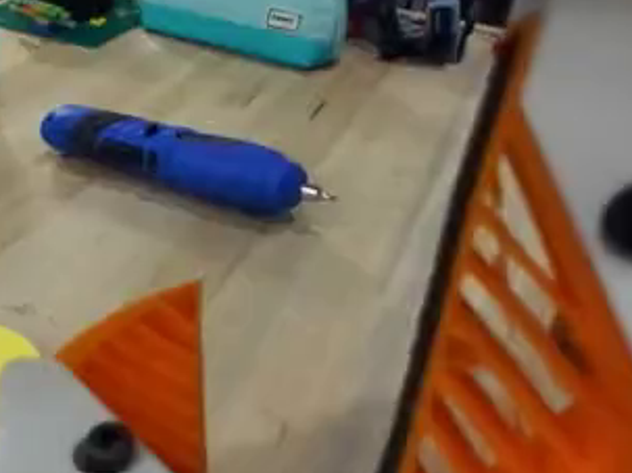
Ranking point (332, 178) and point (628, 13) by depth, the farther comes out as point (332, 178).
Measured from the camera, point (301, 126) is 66.7 cm away.
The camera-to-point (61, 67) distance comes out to 71.5 cm.
